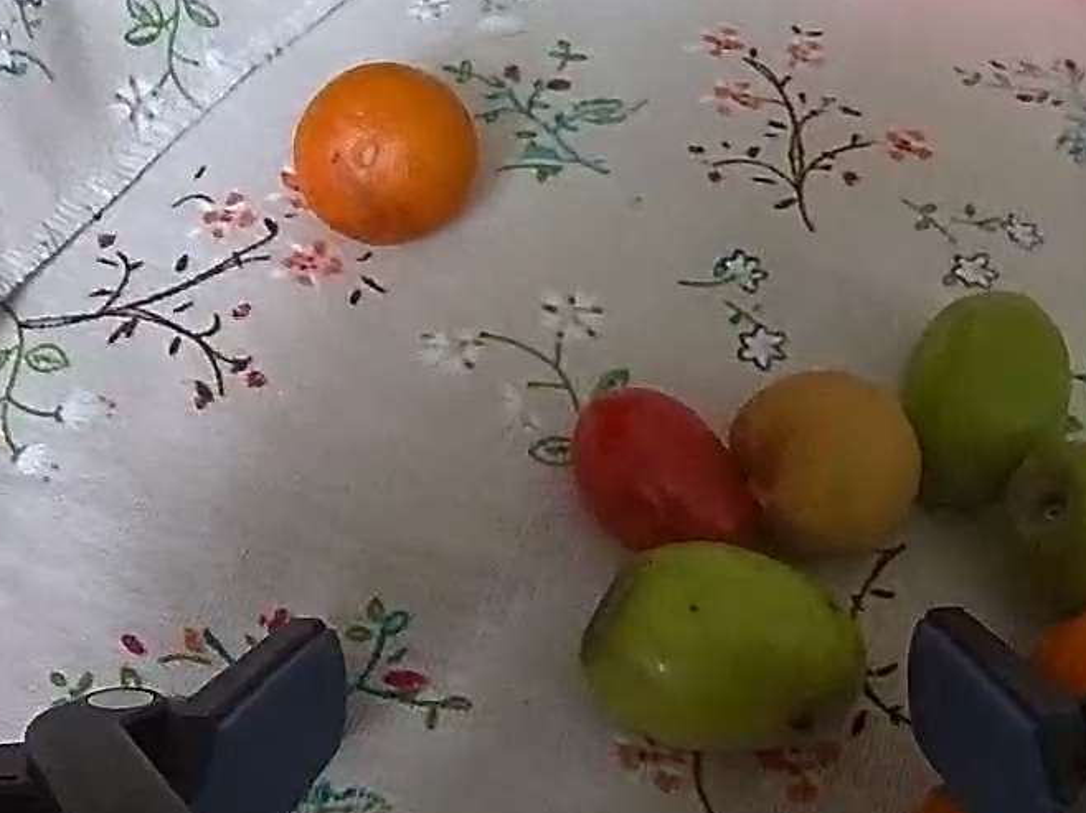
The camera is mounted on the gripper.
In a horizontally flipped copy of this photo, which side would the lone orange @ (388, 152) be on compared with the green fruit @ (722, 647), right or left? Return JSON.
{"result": "right"}
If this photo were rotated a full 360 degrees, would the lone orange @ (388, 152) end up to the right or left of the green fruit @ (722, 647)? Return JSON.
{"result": "left"}
